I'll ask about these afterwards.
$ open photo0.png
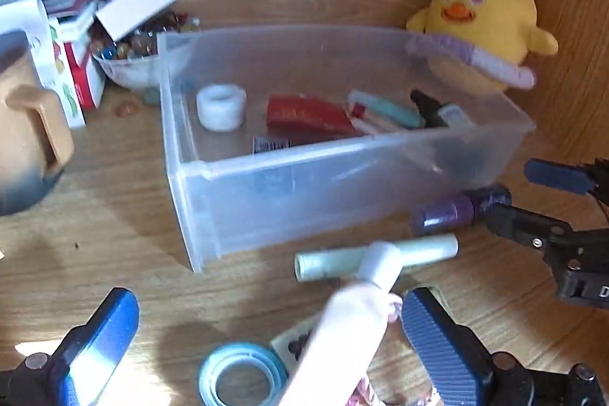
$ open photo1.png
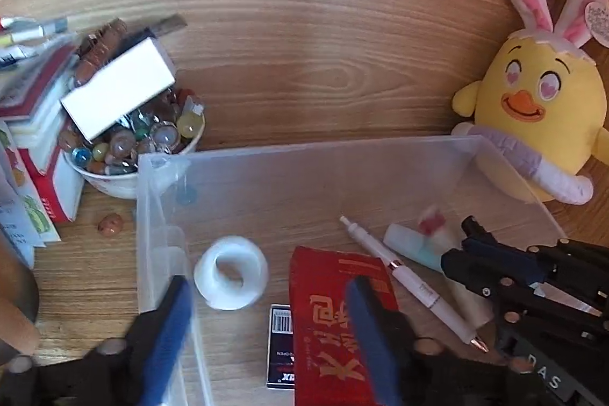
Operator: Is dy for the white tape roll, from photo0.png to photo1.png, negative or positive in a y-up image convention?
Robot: negative
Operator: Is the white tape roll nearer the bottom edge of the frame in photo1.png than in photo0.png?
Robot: yes
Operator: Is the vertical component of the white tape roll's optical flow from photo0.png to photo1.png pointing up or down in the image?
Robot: down
